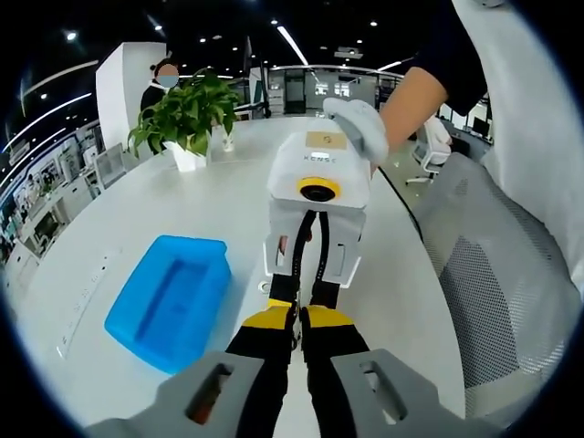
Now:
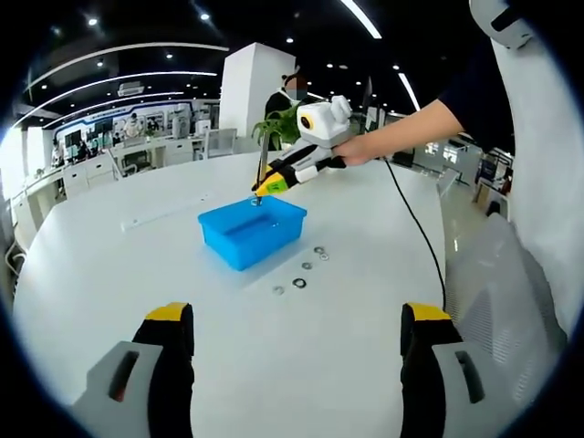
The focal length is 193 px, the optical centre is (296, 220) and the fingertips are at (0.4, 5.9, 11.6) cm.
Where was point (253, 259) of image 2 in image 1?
[193, 356]
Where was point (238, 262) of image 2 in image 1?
[176, 369]
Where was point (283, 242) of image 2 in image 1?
[216, 301]
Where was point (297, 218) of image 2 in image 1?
[217, 259]
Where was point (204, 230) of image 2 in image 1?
[118, 338]
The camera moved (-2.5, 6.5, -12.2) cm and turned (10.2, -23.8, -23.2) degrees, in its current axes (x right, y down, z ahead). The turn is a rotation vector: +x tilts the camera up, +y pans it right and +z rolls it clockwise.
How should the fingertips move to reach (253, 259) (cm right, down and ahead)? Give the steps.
Same point in image 1: (193, 356)
Lens distortion: too large to triangulate
Depth ≈ 28.4 cm
Right of the camera ≈ -6.5 cm
Down from the camera ≈ 6.0 cm
From the fingertips = (right, down, depth) - fingertips = (-6.5, 6.0, 28.4) - (0.4, 5.9, 11.6) = (-6.9, 0.1, 16.8) cm
Between the fingers? no
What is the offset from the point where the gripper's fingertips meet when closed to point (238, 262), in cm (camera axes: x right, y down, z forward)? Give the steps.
Same point in image 1: (176, 369)
Lens distortion: too large to triangulate
Depth ≈ 25.9 cm
Right of the camera ≈ -8.1 cm
Down from the camera ≈ 5.9 cm
From the fingertips = (right, down, depth) - fingertips = (-8.1, 5.9, 25.9) - (0.4, 5.9, 11.6) = (-8.5, 0.0, 14.3) cm
Between the fingers? no
